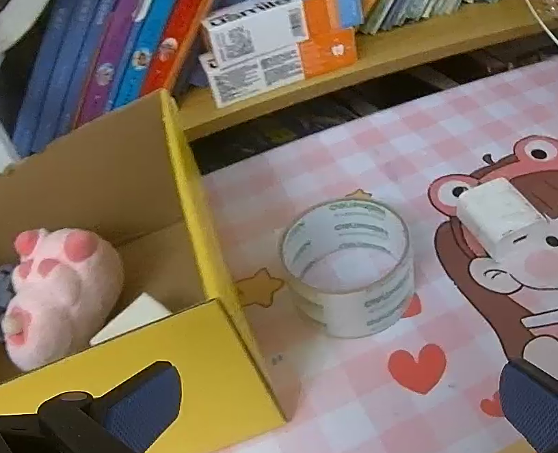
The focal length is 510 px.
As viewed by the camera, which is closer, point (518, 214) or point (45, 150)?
point (518, 214)

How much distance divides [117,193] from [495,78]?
15.20 inches

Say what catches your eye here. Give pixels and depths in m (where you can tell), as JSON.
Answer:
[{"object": "yellow cardboard box", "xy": [232, 365], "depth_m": 0.223}, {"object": "pink plush toy", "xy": [64, 294], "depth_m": 0.308}, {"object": "clear tape roll", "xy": [348, 277]}, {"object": "white charger block", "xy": [502, 218], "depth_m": 0.311}]

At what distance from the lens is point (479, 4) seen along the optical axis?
0.539 metres

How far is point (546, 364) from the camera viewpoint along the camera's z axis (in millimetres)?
256

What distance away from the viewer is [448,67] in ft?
2.130

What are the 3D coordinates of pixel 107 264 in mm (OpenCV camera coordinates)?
(-116, 24, 330)

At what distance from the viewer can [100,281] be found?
32.4cm

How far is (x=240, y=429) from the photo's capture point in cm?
26.0

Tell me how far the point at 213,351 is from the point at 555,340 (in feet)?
0.652

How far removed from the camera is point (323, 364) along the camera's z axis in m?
0.297

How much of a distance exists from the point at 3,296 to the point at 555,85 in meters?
0.541

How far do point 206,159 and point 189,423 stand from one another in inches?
14.12

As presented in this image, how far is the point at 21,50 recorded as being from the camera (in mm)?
451

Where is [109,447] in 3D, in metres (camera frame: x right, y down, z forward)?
(-0.029, 0.036, 0.077)

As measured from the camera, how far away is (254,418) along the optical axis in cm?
25.8

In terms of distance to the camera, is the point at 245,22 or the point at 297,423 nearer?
the point at 297,423

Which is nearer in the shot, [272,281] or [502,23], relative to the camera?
[272,281]
